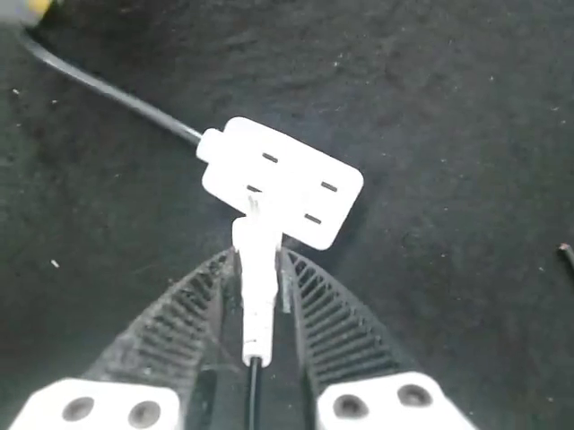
1. If you measured from the camera, would the spot at pixel (248, 337) or the white outlet block at pixel (282, 184) be closer? Answer in a sentence.
That would be the spot at pixel (248, 337).
2. What's the distance to the small white plug at pixel (258, 296) from the camera position? Tell me briefly.
Depth: 11.8 cm.
3. the spot at pixel (352, 346) or the spot at pixel (273, 109) nearer to camera
Answer in a sentence.
It's the spot at pixel (352, 346).
4. For this image, determine the depth of the spot at pixel (137, 240). Answer in a sentence.
I'd estimate 15.4 cm.
5. What is the depth value of the spot at pixel (204, 183)? Answer in a sentence.
I'd estimate 14.1 cm.
6. At what distance from the camera does the spot at pixel (308, 167) appear? Tell me briefly.
Estimated at 13.6 cm.
7. Distance between the spot at pixel (204, 183) and the small white plug at pixel (258, 296) please
Answer in a sentence.
My estimate is 4.6 cm.
8. the depth at the spot at pixel (484, 400)? Tell me briefly.
Around 15.7 cm.
